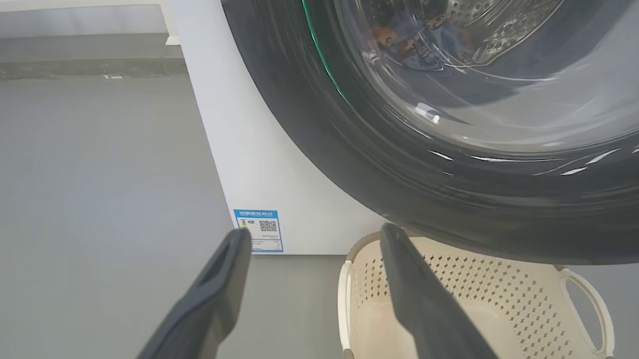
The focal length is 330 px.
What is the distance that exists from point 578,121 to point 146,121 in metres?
0.893

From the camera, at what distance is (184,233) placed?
62.3cm

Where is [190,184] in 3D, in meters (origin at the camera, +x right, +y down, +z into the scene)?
(-0.276, 0.012, 0.699)

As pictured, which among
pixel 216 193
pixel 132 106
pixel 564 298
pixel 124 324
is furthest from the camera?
pixel 132 106

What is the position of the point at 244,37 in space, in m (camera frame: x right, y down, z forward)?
(-0.067, -0.126, 0.289)

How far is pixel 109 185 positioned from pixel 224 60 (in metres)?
0.524

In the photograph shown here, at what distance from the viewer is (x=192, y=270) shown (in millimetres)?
564

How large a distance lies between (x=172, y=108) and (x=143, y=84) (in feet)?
0.606

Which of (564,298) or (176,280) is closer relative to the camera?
(564,298)

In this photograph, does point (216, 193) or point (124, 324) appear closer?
point (124, 324)

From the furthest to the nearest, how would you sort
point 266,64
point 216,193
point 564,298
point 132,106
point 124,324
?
1. point 132,106
2. point 216,193
3. point 124,324
4. point 564,298
5. point 266,64

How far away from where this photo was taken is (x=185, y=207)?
2.185 ft

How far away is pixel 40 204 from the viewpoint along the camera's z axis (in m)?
0.659

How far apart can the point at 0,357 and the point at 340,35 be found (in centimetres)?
64.2

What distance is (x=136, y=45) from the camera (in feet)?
3.218

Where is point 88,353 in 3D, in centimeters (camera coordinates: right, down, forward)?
(-33.5, 25.2, 46.5)

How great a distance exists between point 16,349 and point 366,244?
537 millimetres

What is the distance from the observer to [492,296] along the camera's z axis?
48.5 cm

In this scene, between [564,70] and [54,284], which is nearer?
[564,70]

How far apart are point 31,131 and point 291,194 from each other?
0.801m

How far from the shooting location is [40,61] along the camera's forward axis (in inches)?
36.61

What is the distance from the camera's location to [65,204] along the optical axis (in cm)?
66.0

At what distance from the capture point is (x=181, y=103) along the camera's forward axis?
90.3cm
